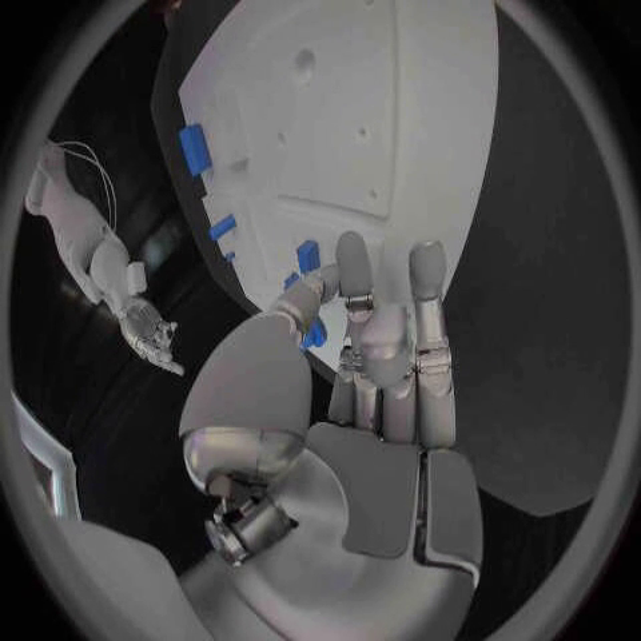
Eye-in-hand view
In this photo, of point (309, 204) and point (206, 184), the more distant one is point (206, 184).
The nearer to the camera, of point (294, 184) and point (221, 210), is point (294, 184).
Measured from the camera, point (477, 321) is 10.1 cm away.
